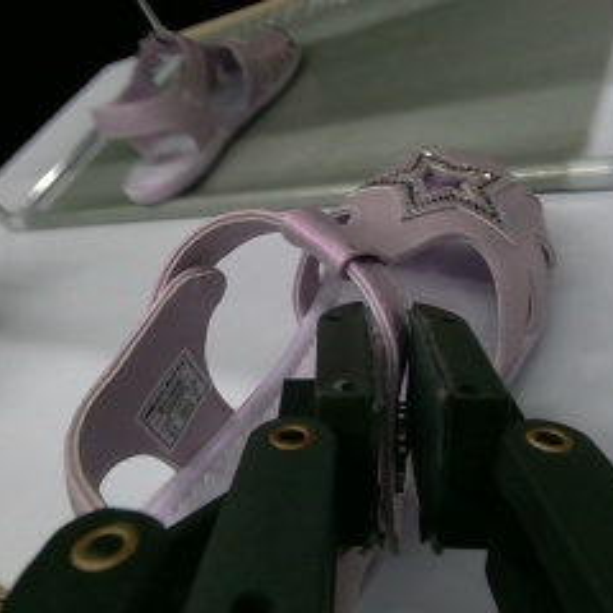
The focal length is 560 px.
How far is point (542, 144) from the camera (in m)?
0.233
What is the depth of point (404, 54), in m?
0.344
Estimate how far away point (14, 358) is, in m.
0.334
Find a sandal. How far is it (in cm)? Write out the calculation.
Position in the image: (180, 118)
Endpoints: (138, 49), (231, 136)
Span in the image = √((231 − 138)² + (136 − 49)²) = 127 px
Physical span ≈ 7.9 cm
Depth = focal length × physical span ÷ span in the image = 560 × 7.9 ÷ 127 = 34.8 cm
